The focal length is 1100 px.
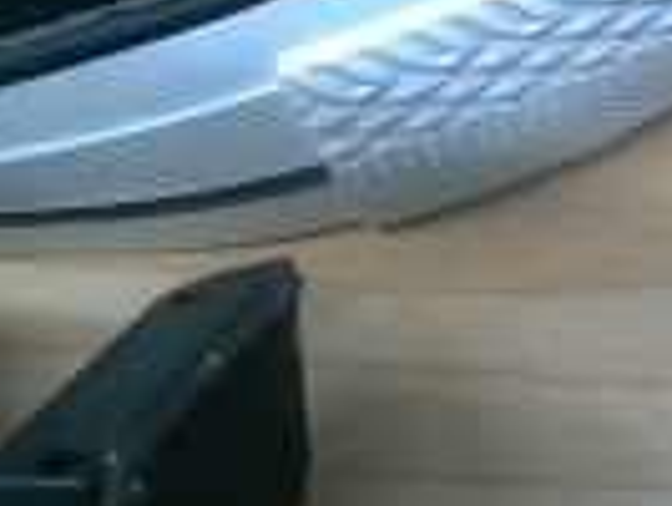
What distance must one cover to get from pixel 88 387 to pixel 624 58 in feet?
0.181

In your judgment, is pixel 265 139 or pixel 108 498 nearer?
pixel 108 498

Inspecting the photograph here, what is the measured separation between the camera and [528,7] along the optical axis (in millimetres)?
93

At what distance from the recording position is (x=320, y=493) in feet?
0.356

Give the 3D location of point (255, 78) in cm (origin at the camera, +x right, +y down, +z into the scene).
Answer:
(-0.6, -1.5, 9.7)

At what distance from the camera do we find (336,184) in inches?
4.24

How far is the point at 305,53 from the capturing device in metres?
0.095

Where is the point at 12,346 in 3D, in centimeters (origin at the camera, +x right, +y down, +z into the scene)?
(-3.2, 1.0, 12.2)

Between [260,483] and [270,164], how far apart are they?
0.109 ft

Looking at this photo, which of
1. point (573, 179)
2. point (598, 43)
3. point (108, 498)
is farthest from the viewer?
point (573, 179)

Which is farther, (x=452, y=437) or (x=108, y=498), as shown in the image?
(x=452, y=437)

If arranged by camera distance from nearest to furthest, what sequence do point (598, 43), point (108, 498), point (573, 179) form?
point (108, 498) < point (598, 43) < point (573, 179)

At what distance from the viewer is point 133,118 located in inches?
3.95

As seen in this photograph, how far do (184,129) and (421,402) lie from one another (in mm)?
35

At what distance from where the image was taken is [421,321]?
0.114 m

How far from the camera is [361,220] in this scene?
11.6 cm

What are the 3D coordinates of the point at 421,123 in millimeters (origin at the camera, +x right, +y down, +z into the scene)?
(8, -12, 101)

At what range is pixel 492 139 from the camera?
0.344 ft

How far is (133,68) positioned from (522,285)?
44 mm

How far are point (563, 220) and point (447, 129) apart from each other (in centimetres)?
2.2

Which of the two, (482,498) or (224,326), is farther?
(482,498)

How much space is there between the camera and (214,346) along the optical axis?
0.258 feet
